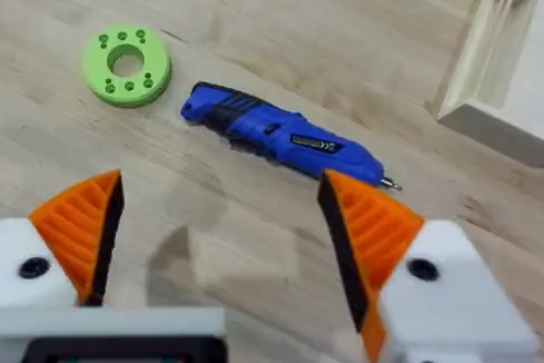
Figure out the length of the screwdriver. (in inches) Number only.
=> 8.0
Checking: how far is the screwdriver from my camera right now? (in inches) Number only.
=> 15.2
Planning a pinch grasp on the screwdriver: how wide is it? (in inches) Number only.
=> 2.0
